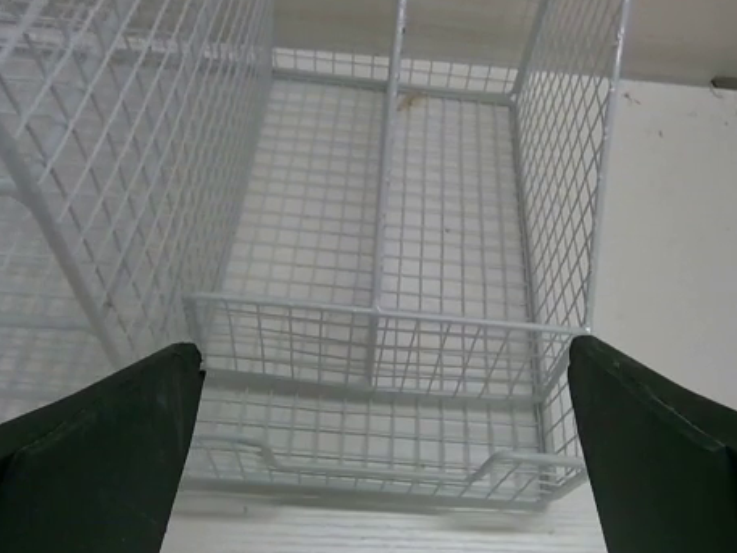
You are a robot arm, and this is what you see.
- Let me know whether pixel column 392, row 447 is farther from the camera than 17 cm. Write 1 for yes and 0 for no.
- 1
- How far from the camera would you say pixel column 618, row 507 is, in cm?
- Around 11 cm.
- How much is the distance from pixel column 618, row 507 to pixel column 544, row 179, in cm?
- Around 32 cm.
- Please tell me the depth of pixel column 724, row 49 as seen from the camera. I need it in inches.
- Around 20 in.
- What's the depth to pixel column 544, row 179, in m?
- Around 0.41 m.
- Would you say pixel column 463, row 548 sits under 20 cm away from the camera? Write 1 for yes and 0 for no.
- 0
